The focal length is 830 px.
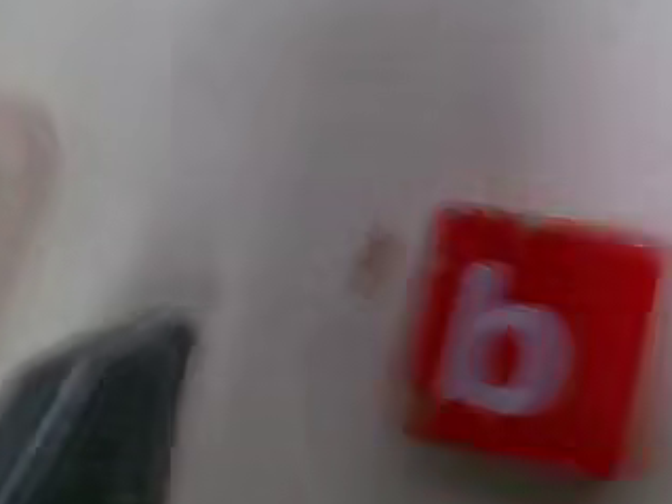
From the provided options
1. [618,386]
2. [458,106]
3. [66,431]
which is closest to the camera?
[66,431]

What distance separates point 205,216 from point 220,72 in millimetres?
23

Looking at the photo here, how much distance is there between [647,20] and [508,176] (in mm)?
33

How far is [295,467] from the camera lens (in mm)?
110

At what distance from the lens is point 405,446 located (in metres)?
0.108

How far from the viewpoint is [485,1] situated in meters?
0.127

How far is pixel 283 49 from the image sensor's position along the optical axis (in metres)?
0.130

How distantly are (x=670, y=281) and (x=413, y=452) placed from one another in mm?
41

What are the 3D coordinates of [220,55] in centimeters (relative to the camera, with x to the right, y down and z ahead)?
(-1.7, -3.0, 13.1)

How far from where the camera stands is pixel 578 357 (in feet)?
0.318

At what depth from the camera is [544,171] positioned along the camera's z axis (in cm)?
11.7

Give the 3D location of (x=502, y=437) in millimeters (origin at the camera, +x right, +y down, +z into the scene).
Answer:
(20, 22, 98)

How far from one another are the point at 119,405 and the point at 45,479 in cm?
1.3

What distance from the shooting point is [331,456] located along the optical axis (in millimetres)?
110

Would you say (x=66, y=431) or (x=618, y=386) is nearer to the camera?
(x=66, y=431)

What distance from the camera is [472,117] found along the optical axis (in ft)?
0.399

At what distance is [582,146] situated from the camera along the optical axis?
117 millimetres

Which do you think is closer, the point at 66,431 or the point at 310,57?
the point at 66,431

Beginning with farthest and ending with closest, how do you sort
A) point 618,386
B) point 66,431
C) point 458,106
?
point 458,106 > point 618,386 > point 66,431

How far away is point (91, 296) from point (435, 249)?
5.0 centimetres

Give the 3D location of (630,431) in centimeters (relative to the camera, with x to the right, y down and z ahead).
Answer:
(3.7, 2.2, 9.9)
